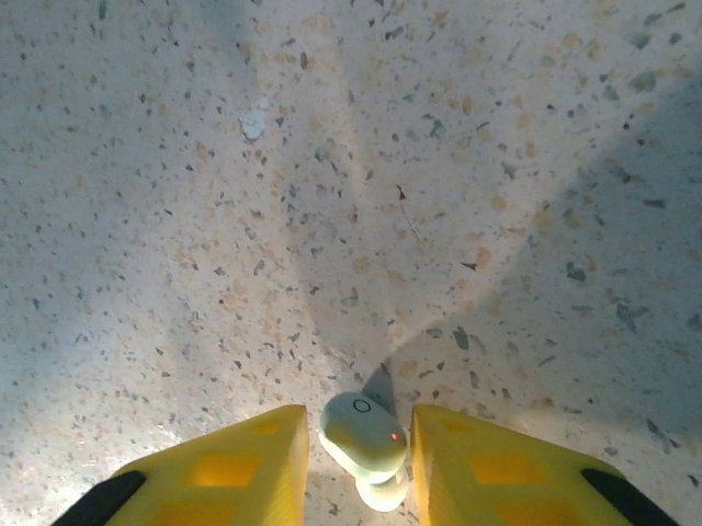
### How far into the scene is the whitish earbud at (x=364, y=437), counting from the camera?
9.5 cm

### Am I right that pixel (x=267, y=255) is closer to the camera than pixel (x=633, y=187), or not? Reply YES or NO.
NO

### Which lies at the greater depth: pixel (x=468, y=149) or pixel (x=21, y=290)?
Pixel (x=21, y=290)

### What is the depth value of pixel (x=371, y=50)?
9.3 cm

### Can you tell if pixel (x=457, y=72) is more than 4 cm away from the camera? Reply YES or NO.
YES

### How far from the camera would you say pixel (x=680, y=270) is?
7.5 cm

